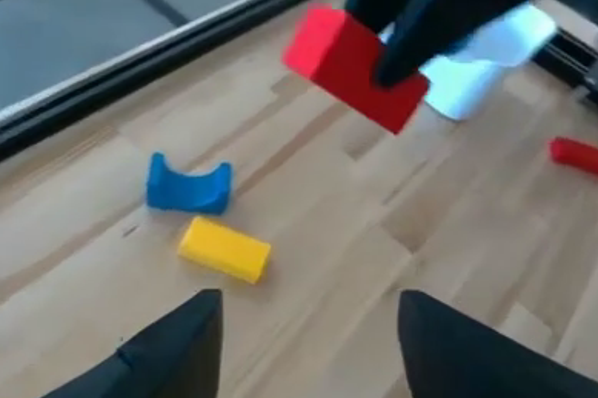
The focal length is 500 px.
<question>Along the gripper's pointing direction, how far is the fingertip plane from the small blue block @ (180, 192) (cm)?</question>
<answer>27.4 cm.</answer>
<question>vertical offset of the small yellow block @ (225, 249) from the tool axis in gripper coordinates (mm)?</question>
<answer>81 mm down.</answer>
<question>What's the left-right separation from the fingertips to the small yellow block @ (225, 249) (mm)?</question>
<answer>46 mm to the left.</answer>
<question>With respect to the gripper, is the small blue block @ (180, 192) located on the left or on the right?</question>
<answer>Left.</answer>
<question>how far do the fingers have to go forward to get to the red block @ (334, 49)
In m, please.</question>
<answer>0.116 m.</answer>
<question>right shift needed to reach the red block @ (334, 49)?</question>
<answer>Yep.</answer>
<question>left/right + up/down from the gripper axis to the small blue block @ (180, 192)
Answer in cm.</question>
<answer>8.3 cm to the left and 4.9 cm down.</answer>
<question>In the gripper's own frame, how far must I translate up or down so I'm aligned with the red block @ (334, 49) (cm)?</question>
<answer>5.5 cm up.</answer>
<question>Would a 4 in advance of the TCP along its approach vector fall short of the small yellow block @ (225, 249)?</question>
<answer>Yep.</answer>
